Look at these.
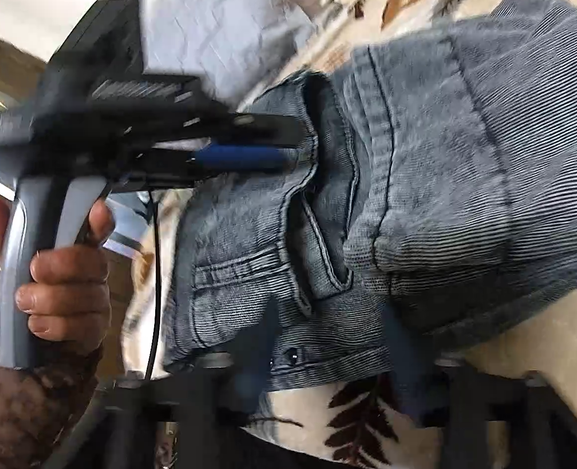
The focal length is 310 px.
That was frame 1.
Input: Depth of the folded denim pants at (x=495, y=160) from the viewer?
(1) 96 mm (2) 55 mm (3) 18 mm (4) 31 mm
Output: (1)
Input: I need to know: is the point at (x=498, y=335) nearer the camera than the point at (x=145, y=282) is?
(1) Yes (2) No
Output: (1)
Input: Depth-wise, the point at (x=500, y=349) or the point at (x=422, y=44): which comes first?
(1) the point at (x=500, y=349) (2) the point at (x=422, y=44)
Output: (1)
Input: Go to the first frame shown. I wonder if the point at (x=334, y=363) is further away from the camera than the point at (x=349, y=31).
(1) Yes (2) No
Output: (2)
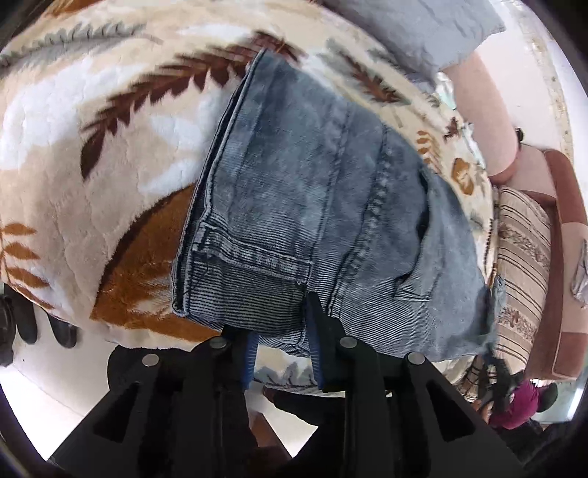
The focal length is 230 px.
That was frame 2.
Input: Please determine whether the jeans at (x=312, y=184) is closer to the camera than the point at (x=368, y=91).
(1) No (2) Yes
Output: (2)
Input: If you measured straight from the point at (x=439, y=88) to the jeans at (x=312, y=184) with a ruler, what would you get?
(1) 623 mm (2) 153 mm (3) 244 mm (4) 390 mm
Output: (1)
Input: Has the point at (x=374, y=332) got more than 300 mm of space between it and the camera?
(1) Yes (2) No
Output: (2)
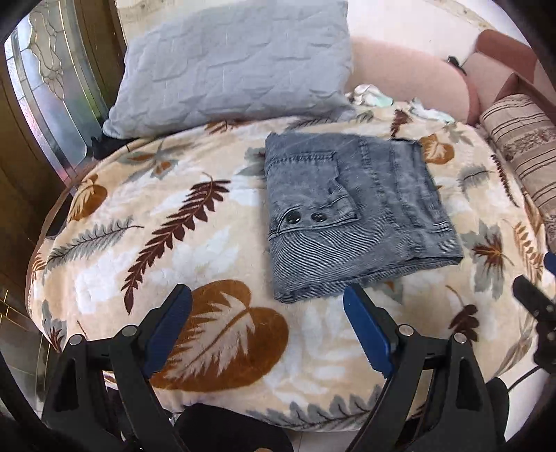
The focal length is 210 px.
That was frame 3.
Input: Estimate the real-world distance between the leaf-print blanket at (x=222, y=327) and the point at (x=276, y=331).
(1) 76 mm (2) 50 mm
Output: (2)
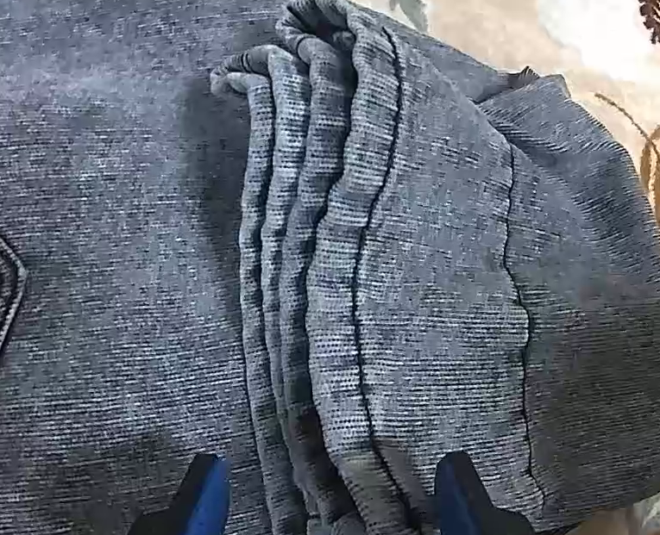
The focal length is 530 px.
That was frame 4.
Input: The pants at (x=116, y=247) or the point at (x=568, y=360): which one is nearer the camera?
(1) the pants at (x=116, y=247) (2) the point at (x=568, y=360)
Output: (1)
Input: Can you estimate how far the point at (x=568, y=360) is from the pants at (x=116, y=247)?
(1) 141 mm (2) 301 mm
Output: (1)
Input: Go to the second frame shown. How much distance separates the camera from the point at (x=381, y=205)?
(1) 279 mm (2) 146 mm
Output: (2)
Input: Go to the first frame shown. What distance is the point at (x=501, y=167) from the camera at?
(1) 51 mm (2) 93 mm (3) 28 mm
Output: (2)
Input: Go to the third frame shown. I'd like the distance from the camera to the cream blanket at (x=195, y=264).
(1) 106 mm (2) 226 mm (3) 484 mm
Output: (2)
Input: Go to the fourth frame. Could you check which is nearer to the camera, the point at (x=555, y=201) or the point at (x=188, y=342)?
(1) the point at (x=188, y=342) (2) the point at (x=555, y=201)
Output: (1)
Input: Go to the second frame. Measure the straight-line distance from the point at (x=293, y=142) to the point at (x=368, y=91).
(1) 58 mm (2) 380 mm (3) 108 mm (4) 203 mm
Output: (4)
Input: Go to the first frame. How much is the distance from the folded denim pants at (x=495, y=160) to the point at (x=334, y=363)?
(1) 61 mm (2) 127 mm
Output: (2)
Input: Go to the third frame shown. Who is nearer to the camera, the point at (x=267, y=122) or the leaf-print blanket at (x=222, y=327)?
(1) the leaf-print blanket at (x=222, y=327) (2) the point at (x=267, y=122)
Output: (1)
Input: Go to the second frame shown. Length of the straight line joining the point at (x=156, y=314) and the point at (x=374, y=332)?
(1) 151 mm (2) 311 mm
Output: (1)
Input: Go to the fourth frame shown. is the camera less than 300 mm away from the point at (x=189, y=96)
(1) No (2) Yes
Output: (2)
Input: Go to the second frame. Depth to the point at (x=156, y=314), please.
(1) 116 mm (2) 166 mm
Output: (1)
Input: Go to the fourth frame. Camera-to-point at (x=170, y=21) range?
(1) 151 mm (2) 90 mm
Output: (1)
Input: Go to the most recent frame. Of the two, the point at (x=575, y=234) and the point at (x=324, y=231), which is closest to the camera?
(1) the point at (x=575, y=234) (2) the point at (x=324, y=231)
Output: (2)
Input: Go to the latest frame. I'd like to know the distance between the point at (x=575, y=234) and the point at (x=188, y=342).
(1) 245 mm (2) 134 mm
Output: (2)
